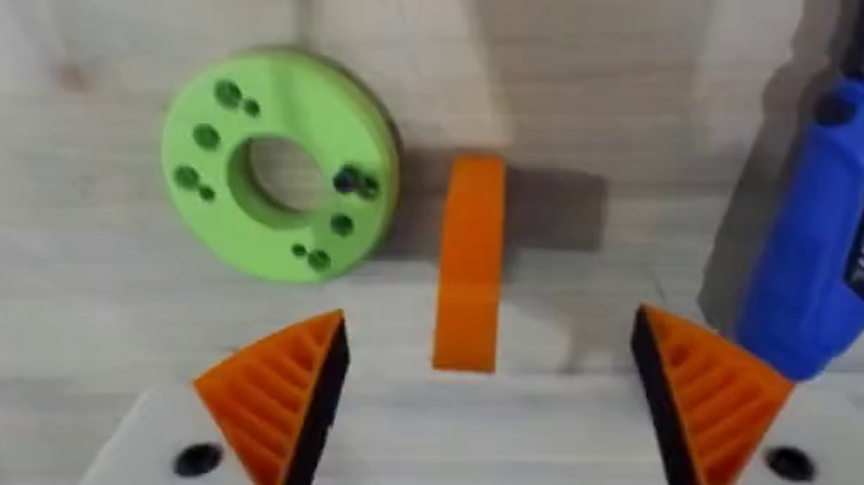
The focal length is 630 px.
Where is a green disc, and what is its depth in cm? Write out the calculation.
Position in the image: (271, 93)
Opposite edges: (191, 82), (372, 247)
Apparent size = sqrt((372 - 191)^2 + (247 - 82)^2) = 245 px
Physical size ≈ 8.7 cm
Depth = focal length * physical size / apparent size = 630 * 8.7 / 245 = 22.4 cm
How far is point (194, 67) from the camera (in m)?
0.236
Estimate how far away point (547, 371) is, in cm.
30.1
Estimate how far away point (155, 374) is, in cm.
31.5
